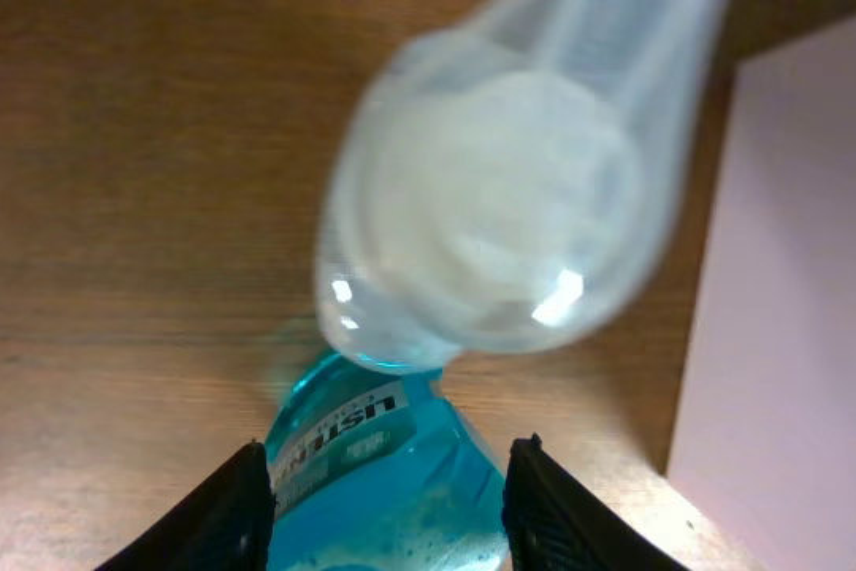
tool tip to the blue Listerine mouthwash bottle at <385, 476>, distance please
2 millimetres
